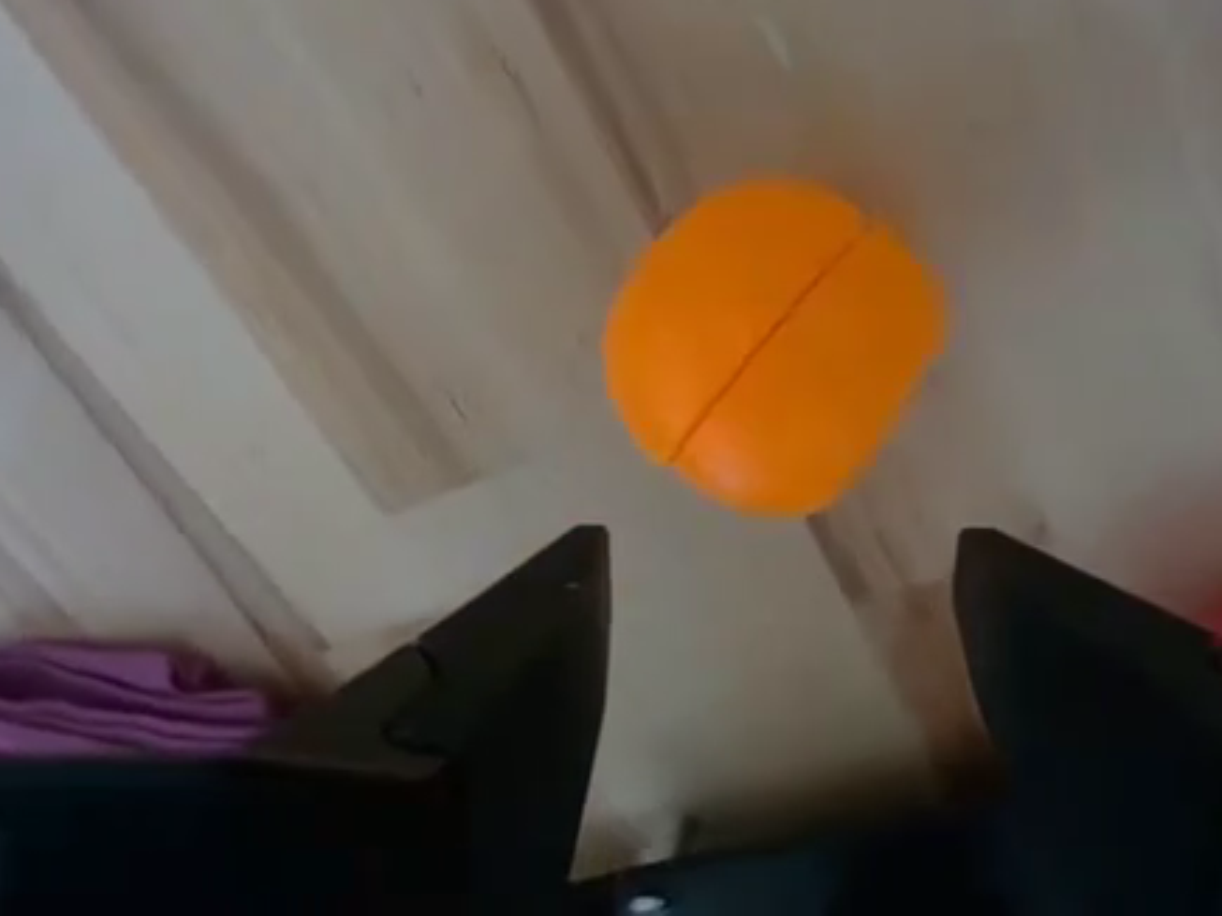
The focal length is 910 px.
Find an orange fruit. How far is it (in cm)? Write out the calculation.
Position in the image: (773, 335)
Edge pixels: (681, 474), (853, 207)
Span in pixels = sqrt((853 - 681)**2 + (474 - 207)**2) = 318 px
Actual span ~ 4.9 cm
Distance = focal length * actual span / span in pixels = 910 * 4.9 / 318 = 14.0 cm
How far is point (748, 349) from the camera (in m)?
0.132
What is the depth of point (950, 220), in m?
0.164
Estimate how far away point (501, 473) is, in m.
0.206
